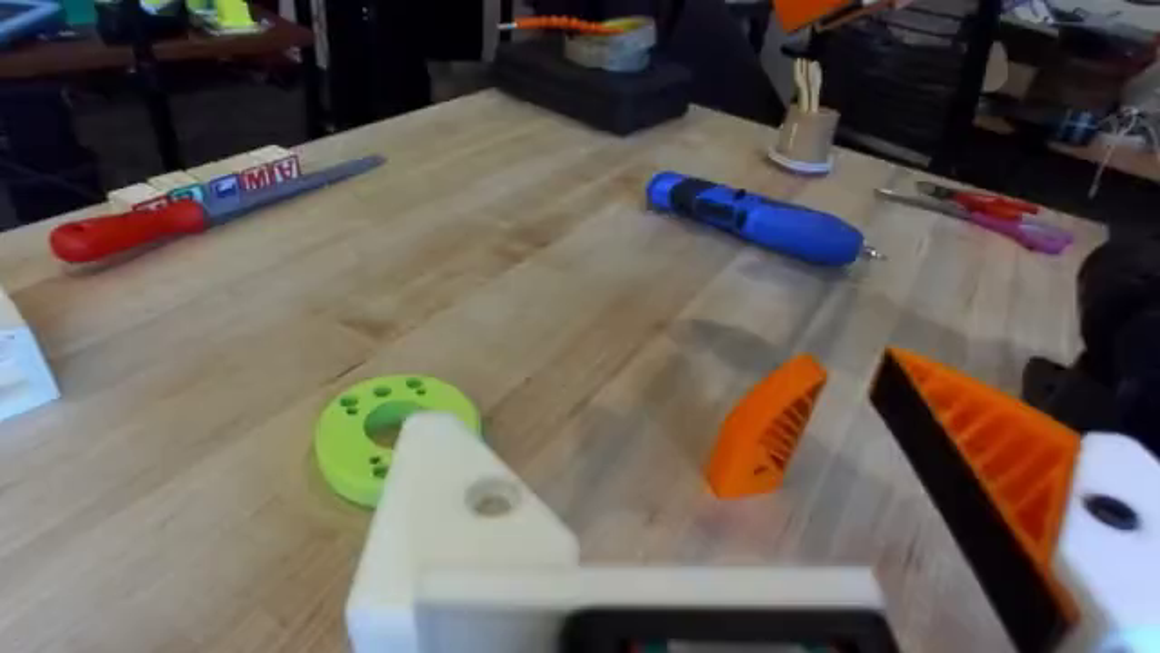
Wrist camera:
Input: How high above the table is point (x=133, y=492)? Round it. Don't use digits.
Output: zero centimetres
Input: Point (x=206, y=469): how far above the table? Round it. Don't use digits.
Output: zero centimetres
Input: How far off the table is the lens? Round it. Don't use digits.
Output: twenty-eight centimetres
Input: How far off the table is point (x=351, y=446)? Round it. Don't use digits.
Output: two centimetres
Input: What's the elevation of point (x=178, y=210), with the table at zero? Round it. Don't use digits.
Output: two centimetres
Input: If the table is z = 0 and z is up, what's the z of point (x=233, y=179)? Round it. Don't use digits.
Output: two centimetres
